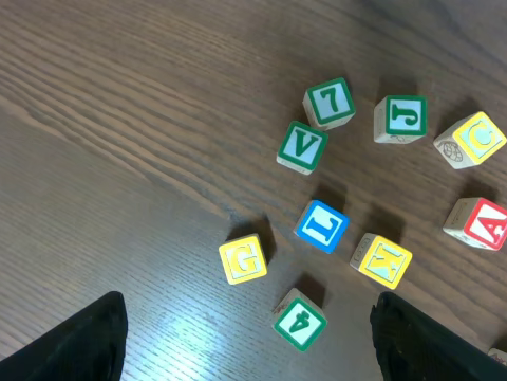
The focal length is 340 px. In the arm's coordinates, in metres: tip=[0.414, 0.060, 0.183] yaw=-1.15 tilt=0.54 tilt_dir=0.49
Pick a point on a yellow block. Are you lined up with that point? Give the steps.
Yellow block: pixel (242, 258)
Where the gripper would land: (252, 255)
Offset right in the picture ≈ -0.008 m
Offset up in the picture ≈ -0.003 m
Picture right, in the arm's axes = (cos(yaw), sin(yaw)) = (cos(-1.15), sin(-1.15)) = (0.408, -0.913)
Picture up, in the arm's axes = (-sin(yaw), cos(yaw)) = (0.913, 0.408)
Move = offset right × picture right + offset up × picture up = -0.008 × (0.408, -0.913) + (-0.003) × (0.913, 0.408) = (-0.006, 0.006) m
New position = tip + move = (0.414, 0.060) + (-0.006, 0.006) = (0.408, 0.066) m
Distance to move = √((-0.006)² + 0.006²) = 0.008 m
Lined up (within 0.02 m)? 0.008 < 0.02, so yes
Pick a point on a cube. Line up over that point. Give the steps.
Cube: pixel (326, 101)
Where the gripper would land: (252, 255)
Offset right in the picture ≈ 0.055 m
Offset up in the picture ≈ 0.115 m
Picture right, in the arm's axes = (cos(yaw), sin(yaw)) = (cos(-1.15), sin(-1.15)) = (0.408, -0.913)
Picture up, in the arm's axes = (-sin(yaw), cos(yaw)) = (0.913, 0.408)
Move = offset right × picture right + offset up × picture up = 0.055 × (0.408, -0.913) + 0.115 × (0.913, 0.408) = (0.127, -0.003) m
New position = tip + move = (0.414, 0.060) + (0.127, -0.003) = (0.541, 0.057) m
Distance to move = √(0.127² + (-0.003)²) = 0.127 m
Already lined up (within 0.02 m)? 0.127 ≥ 0.02, so no
